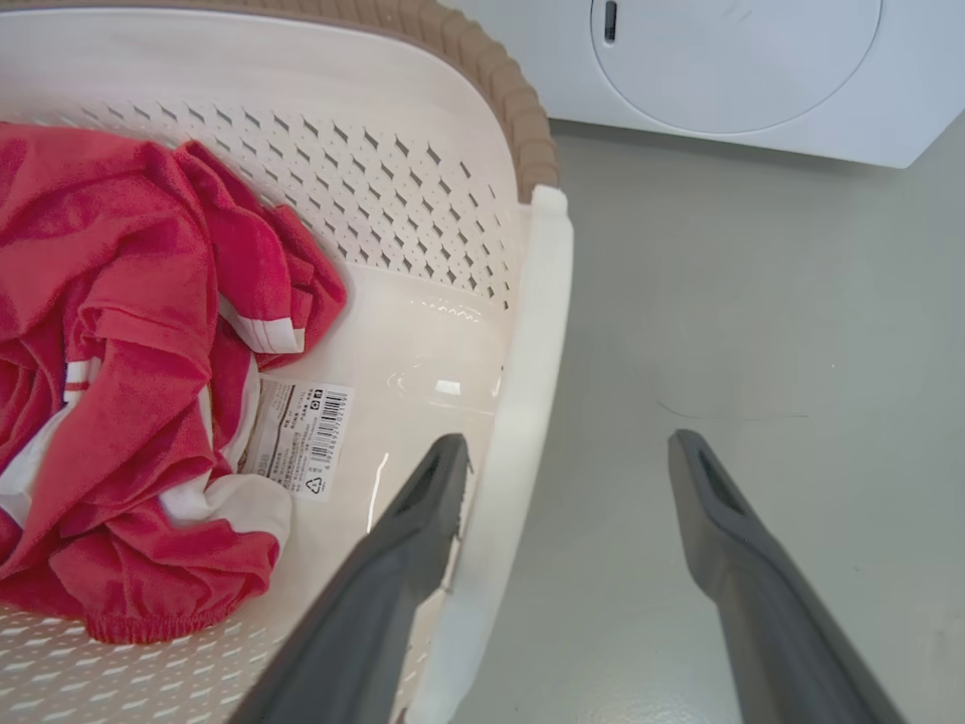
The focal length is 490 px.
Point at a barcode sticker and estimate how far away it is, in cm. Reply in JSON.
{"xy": [302, 418], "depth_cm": 23.5}
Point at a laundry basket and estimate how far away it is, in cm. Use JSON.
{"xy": [355, 102], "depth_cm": 16.5}
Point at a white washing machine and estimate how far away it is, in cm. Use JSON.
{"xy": [837, 78], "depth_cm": 19.5}
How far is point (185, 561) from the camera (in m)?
0.18
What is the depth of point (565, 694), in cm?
21.3
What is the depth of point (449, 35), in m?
0.14
